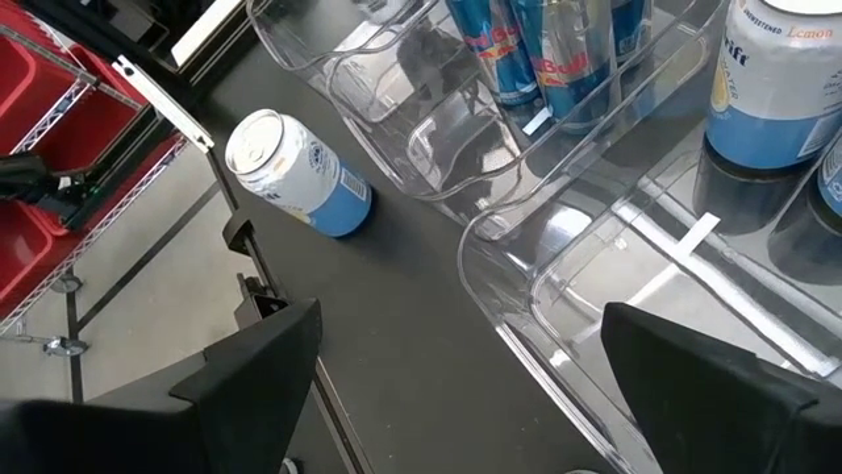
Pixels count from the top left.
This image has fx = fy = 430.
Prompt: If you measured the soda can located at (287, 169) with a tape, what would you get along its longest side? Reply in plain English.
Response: Measured end to end, the soda can located at (287, 169) is approximately 128 mm.

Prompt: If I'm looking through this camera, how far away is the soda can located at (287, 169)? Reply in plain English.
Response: From the lens, the soda can located at (287, 169) is about 310 mm away.

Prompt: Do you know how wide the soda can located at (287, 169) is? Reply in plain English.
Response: The true width of the soda can located at (287, 169) is 60 mm.

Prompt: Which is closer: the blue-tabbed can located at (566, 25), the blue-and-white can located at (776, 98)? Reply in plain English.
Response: In the depth comparison of the blue-tabbed can located at (566, 25) and the blue-and-white can located at (776, 98), the closer one is the blue-and-white can.

